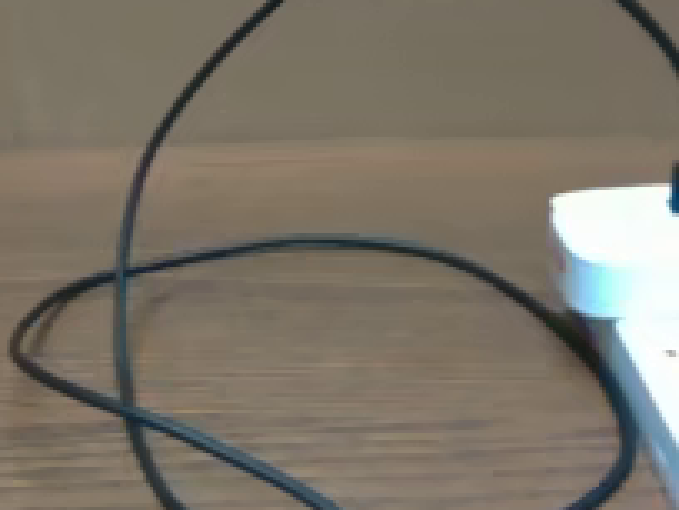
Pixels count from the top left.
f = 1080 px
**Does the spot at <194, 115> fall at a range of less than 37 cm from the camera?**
Nope.

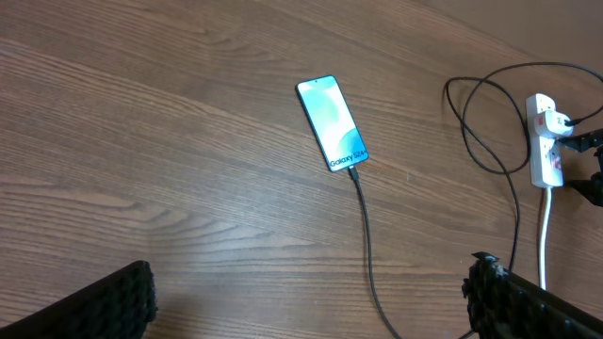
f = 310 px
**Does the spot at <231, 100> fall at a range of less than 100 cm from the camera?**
Yep.

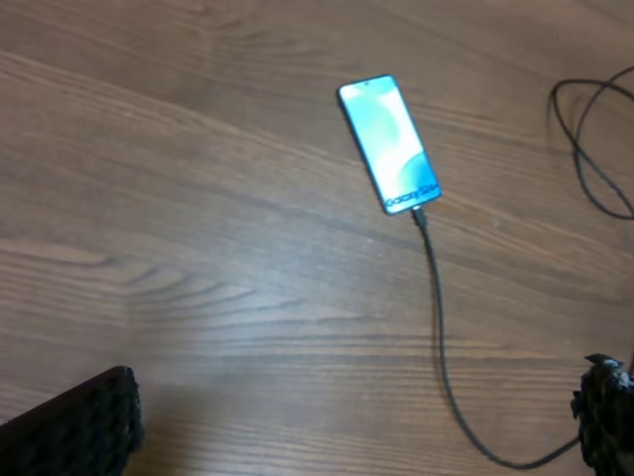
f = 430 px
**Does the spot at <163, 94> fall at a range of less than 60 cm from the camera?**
Yep.

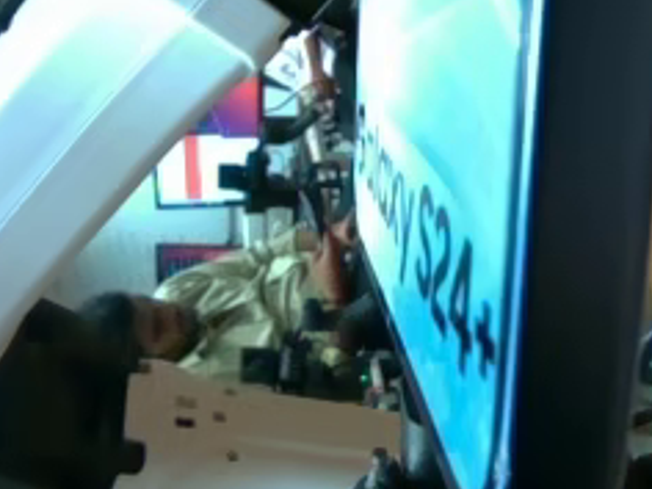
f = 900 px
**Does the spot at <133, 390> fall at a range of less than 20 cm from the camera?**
Nope.

